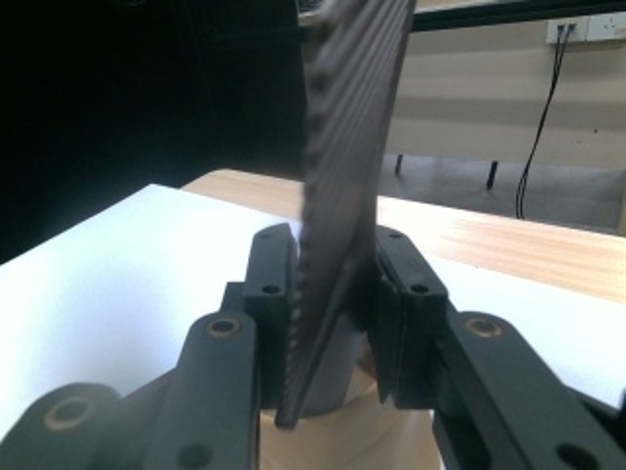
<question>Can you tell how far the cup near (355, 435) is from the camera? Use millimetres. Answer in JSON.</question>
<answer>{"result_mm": 124}</answer>
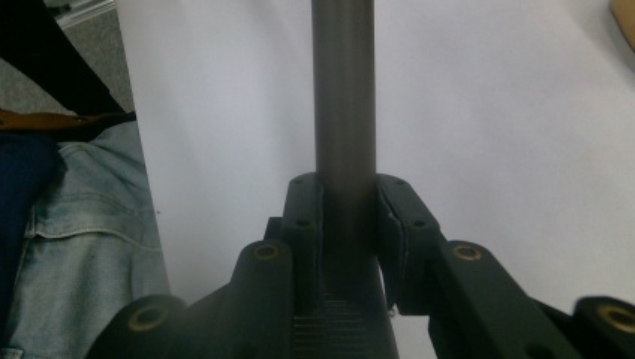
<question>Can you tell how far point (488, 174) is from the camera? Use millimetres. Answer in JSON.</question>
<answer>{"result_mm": 185}</answer>
